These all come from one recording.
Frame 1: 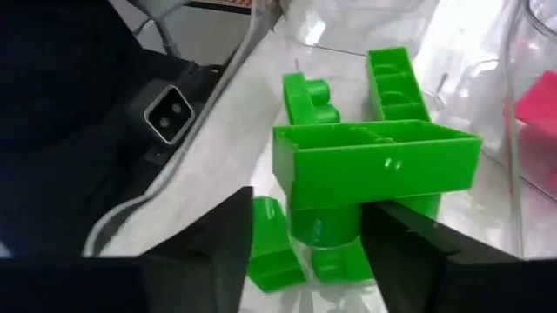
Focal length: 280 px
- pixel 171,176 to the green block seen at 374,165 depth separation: 18.5 cm.
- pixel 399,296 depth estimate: 7.6 cm.
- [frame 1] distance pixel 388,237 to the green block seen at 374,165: 2.1 cm.
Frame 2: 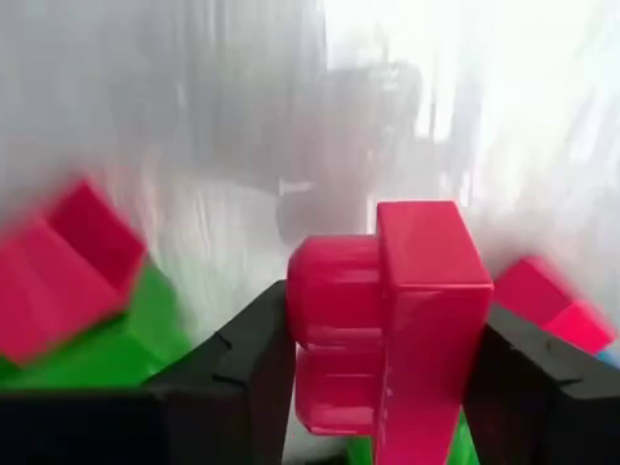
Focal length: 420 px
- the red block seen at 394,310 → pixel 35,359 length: 10.2 cm.
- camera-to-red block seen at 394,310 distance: 7.3 cm.
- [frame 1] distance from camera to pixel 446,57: 28.0 cm.
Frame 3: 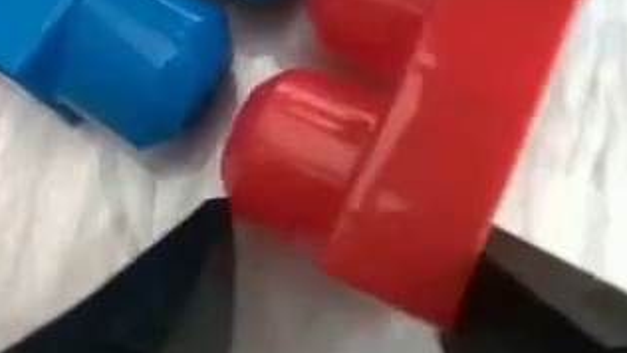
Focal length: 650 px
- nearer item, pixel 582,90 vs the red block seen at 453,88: The red block seen at 453,88.
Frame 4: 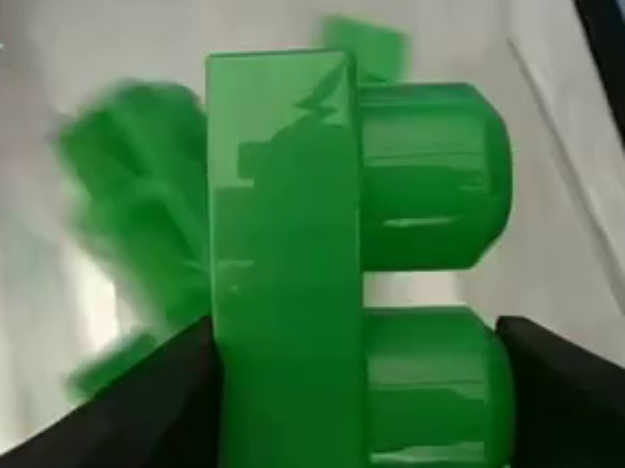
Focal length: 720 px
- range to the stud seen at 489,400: 9.1 cm.
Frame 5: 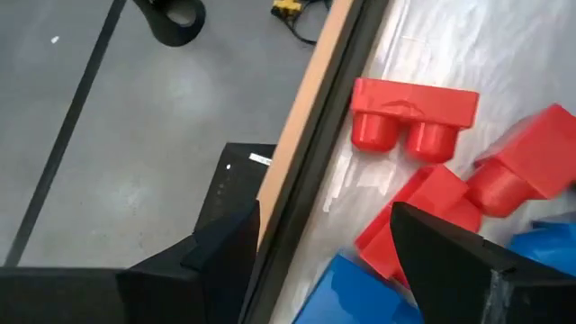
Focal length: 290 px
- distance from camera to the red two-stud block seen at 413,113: 15.9 cm.
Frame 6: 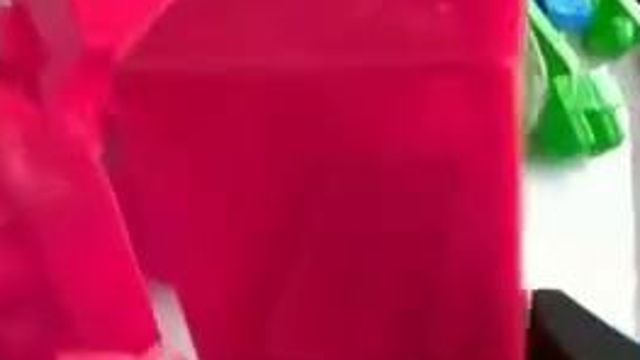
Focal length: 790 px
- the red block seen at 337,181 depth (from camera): 7.1 cm.
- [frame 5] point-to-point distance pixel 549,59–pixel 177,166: 117.0 cm.
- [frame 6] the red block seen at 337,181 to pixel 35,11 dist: 17.0 cm.
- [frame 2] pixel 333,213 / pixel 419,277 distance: 7.8 cm.
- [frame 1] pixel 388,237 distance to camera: 8.1 cm.
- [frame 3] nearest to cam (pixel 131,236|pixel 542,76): Pixel 542,76.
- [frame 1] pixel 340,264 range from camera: 15.4 cm.
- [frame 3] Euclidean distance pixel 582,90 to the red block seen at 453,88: 5.9 cm.
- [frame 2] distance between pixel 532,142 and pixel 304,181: 8.3 cm.
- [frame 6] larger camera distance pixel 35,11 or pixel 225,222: Pixel 35,11.
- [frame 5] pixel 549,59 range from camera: 17.3 cm.
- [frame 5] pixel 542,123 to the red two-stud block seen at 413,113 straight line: 6.1 cm.
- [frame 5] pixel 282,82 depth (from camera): 112.0 cm.
